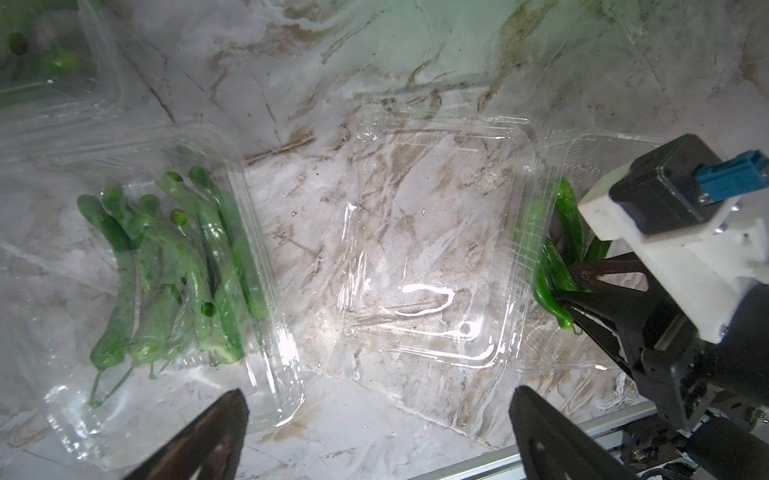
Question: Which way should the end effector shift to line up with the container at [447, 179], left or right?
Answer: right

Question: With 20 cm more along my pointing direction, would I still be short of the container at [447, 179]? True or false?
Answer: false

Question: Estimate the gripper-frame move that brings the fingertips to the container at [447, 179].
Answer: 5.4 cm to the right / 3.6 cm up / 15.7 cm forward

